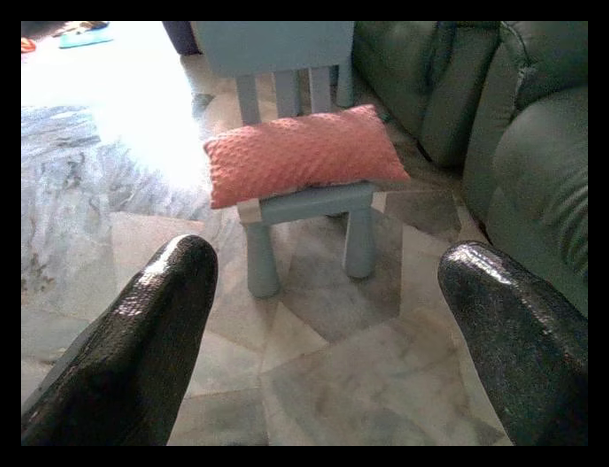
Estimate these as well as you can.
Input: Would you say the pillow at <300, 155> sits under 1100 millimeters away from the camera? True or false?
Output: True
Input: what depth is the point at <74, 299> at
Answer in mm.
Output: 968
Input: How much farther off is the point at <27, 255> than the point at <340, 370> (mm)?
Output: 263
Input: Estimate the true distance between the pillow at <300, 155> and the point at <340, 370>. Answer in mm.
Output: 490
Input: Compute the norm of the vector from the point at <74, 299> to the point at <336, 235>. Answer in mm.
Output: 753
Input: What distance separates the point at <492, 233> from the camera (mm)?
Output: 952
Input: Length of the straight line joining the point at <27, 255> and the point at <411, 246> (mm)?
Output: 1156
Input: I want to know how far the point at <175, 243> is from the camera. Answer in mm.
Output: 91
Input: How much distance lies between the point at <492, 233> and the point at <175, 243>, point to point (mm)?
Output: 1008
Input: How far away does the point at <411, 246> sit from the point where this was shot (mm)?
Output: 1058
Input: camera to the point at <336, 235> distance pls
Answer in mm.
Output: 1097
